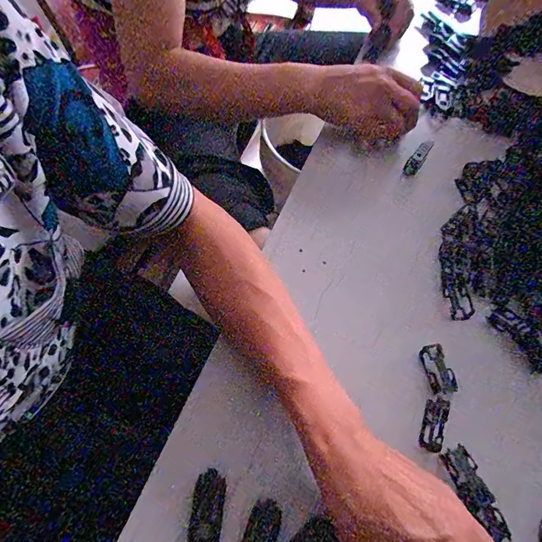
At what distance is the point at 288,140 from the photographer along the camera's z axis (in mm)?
959

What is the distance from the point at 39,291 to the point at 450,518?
0.301 metres

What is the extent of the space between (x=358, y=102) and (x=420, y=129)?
0.314 ft

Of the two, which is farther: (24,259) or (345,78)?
(345,78)

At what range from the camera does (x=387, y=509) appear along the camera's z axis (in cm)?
21.0

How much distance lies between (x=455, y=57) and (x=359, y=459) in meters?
0.570

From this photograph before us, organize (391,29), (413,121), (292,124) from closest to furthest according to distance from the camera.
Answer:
(413,121) → (391,29) → (292,124)

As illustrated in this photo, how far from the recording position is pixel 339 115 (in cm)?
43.9

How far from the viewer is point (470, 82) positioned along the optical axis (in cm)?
50.4

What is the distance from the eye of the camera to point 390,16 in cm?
53.0

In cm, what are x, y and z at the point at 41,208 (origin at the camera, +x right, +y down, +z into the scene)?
(-14.2, -3.9, 22.7)

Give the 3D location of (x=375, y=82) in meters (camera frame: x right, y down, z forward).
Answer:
(0.115, -0.207, 0.402)

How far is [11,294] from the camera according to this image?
22.7cm

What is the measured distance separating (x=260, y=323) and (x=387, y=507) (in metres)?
0.137

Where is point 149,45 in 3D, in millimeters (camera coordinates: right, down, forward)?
(-162, -299, 483)

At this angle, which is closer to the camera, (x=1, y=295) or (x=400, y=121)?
(x=1, y=295)

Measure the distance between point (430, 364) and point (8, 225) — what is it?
0.331 metres

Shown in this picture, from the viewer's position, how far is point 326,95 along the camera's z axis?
43.0cm

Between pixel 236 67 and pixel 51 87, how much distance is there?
28.4 cm

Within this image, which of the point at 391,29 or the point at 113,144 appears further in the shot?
the point at 391,29

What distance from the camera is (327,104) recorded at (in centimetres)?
43.6

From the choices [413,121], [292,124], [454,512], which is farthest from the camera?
[292,124]

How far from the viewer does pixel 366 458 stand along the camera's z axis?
22.9 cm
